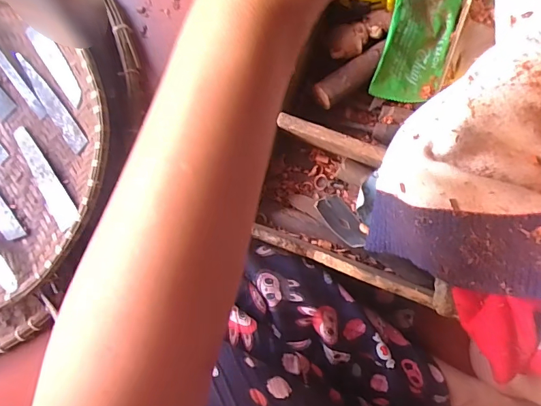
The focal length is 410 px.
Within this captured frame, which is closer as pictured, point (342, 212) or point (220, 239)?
point (220, 239)

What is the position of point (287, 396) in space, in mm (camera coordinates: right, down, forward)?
(11, 130, 278)

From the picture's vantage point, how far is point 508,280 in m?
0.238

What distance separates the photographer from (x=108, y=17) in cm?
43.6

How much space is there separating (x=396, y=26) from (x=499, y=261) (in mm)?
213

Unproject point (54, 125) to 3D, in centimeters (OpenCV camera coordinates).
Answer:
(-21.9, -7.8, 41.8)

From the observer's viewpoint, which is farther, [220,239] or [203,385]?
[203,385]

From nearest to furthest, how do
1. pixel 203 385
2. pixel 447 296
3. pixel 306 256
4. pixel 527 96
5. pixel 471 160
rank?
pixel 203 385 → pixel 527 96 → pixel 471 160 → pixel 447 296 → pixel 306 256

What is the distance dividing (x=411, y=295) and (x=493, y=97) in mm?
143

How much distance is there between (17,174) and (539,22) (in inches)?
18.25

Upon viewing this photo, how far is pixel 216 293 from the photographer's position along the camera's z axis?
0.602 feet

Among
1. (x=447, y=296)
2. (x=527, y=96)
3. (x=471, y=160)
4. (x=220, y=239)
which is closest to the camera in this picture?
(x=220, y=239)

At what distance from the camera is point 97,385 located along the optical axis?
0.532 feet

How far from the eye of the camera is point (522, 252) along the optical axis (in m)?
0.236

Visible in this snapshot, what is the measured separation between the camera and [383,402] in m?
0.336

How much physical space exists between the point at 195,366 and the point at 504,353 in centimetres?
19.1

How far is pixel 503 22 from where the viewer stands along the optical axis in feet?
0.895

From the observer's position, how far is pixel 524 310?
0.247 metres

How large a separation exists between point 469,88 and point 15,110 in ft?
1.392

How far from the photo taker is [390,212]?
0.306 m

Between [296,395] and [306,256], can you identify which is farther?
[306,256]

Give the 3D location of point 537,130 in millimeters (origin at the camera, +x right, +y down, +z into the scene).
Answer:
(148, -40, 229)
